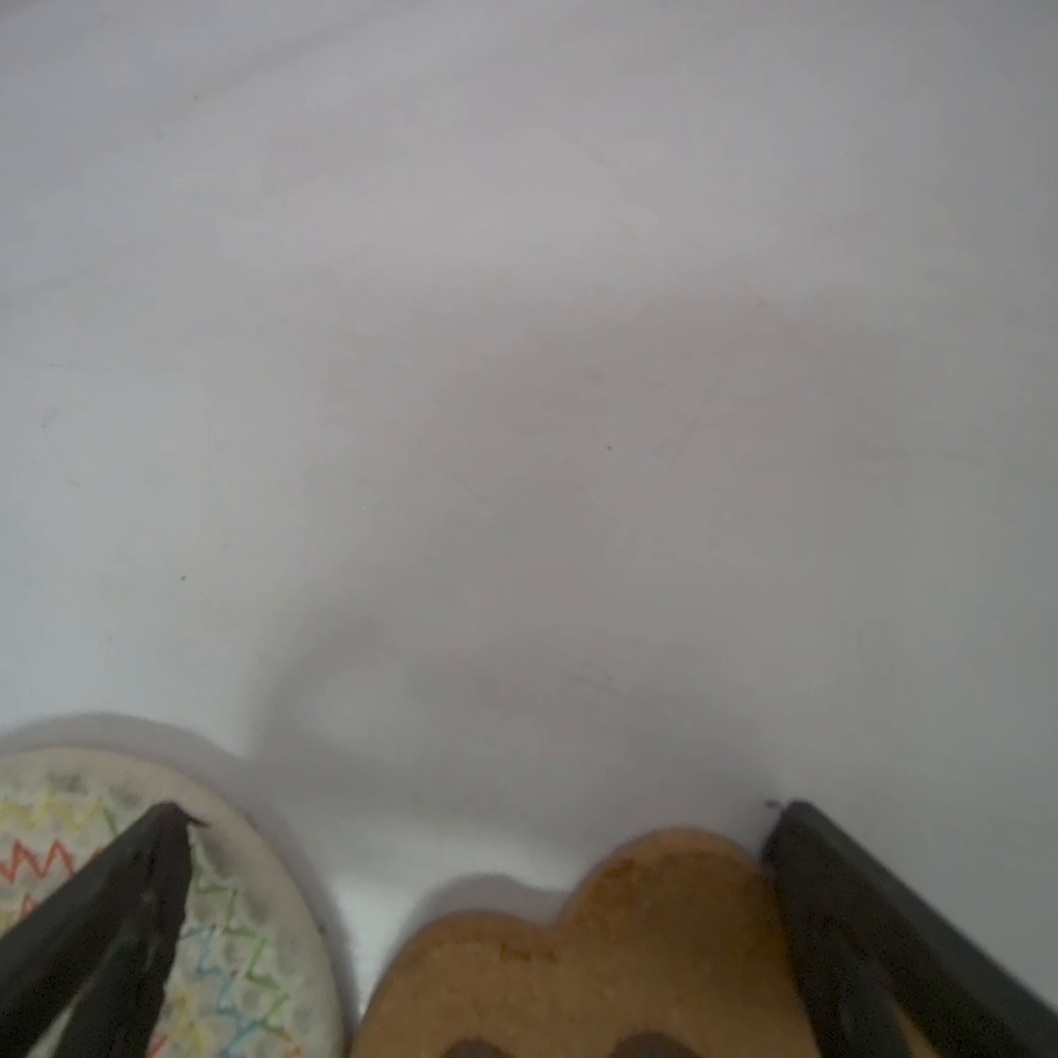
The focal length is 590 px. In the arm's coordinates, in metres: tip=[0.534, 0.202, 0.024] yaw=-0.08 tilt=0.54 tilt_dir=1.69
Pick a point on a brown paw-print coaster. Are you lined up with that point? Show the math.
Brown paw-print coaster: pixel (657, 972)
Spot straight below the gripper: (472, 815)
Offset right in the image ≈ 0.030 m
Offset up in the image ≈ -0.020 m
Image right, in the arm's axes = (cos(yaw), sin(yaw)) = (cos(-0.08), sin(-0.08)) = (0.997, -0.080)
Image up, in the arm's axes = (-sin(yaw), cos(yaw)) = (0.080, 0.997)
Move = offset right · image right + offset up · image up = 0.030 · (0.997, -0.080) + (-0.020) · (0.080, 0.997) = (0.028, -0.022) m
Target = tip + move = (0.534, 0.202) + (0.028, -0.022) = (0.562, 0.180) m
Length of the move = √(0.028² + (-0.022)²) = 0.036 m
Lined up (within 0.02 m)? 0.036 ≥ 0.02, so no
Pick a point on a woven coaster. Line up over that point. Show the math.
Woven coaster: pixel (11, 824)
Spot straight below the gripper: (472, 815)
Offset right in the image ≈ -0.083 m
Offset up in the image ≈ -0.005 m
Image right, in the arm's axes = (cos(yaw), sin(yaw)) = (cos(-0.08), sin(-0.08)) = (0.997, -0.080)
Image up, in the arm's axes = (-sin(yaw), cos(yaw)) = (0.080, 0.997)
Move = offset right · image right + offset up · image up = -0.083 · (0.997, -0.080) + (-0.005) · (0.080, 0.997) = (-0.083, 0.002) m
Target = tip + move = (0.534, 0.202) + (-0.083, 0.002) = (0.451, 0.204) m
Length of the move = √((-0.083)² + 0.002²) = 0.083 m
Lined up already (within 0.02 m)? 0.083 ≥ 0.02, so no
